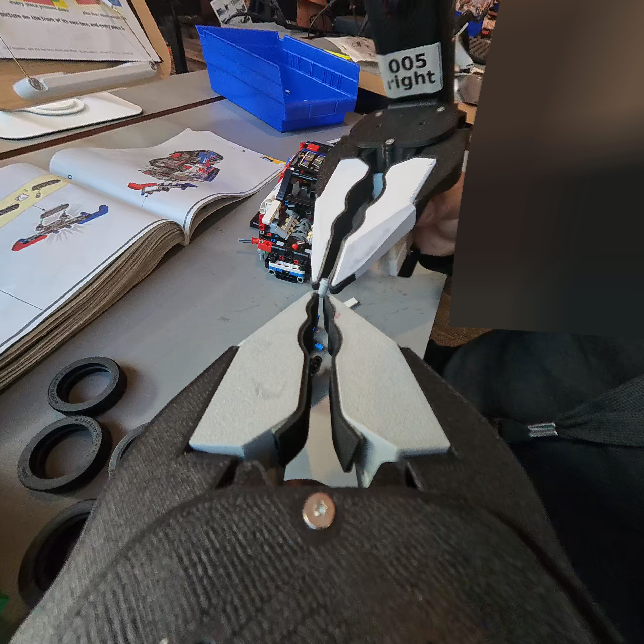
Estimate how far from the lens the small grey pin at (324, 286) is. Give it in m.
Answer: Roughly 0.146 m.
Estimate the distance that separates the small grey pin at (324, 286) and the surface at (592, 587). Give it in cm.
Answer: roughly 20.0 cm
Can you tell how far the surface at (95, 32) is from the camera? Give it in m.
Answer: About 0.389 m.
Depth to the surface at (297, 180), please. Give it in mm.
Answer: Its depth is about 317 mm.
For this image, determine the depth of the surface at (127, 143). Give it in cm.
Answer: Close to 42.9 cm.
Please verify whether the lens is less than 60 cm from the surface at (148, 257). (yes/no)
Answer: yes
